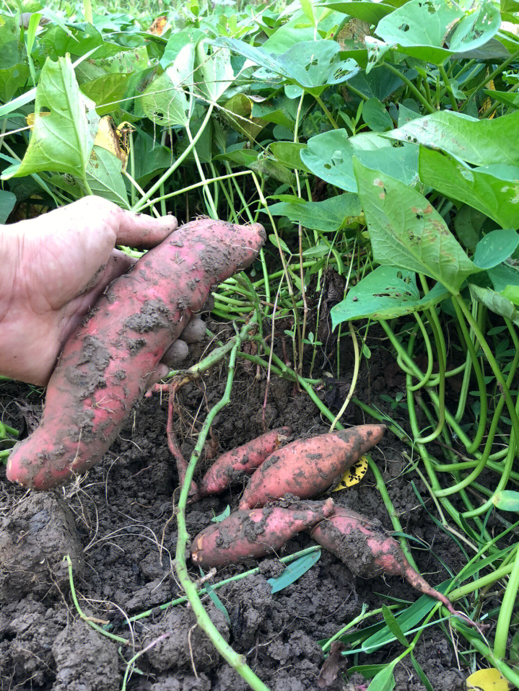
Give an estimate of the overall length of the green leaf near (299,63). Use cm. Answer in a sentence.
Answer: I'd guess 12.0 cm.
